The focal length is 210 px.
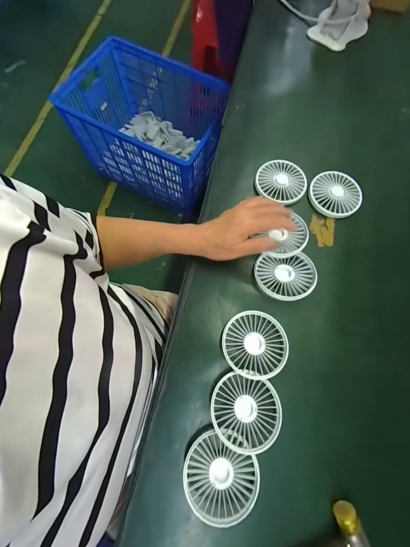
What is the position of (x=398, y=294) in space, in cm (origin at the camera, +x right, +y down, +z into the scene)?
(30.9, 3.4, 33.9)

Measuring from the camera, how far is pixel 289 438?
30.4cm

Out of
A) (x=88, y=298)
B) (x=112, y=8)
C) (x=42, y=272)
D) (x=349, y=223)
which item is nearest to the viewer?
(x=42, y=272)

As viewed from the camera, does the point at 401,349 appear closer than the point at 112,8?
Yes

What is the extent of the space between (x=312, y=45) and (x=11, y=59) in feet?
6.238

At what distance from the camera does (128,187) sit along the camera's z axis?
118.5 cm

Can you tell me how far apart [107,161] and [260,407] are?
1.243 m

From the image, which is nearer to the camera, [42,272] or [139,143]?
[42,272]

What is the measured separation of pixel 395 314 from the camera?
32.9 cm

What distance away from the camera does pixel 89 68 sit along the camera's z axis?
0.928 meters

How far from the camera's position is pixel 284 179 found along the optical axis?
1.216 feet

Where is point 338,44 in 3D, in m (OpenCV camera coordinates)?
(0.310, -0.532, 0.491)

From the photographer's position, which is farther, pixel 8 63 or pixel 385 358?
pixel 8 63

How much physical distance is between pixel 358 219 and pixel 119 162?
40.92 inches

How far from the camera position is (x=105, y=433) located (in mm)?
189

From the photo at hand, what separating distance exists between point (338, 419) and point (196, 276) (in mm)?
280

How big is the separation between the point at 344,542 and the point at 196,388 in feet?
0.736

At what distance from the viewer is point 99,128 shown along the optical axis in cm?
84.2

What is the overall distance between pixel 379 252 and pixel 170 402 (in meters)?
0.405

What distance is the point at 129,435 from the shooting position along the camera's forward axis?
0.740 feet

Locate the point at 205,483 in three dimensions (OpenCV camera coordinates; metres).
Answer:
(0.001, 0.249, 0.251)

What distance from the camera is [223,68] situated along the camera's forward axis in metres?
1.101

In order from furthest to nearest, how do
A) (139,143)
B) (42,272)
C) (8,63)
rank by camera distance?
(8,63) → (139,143) → (42,272)
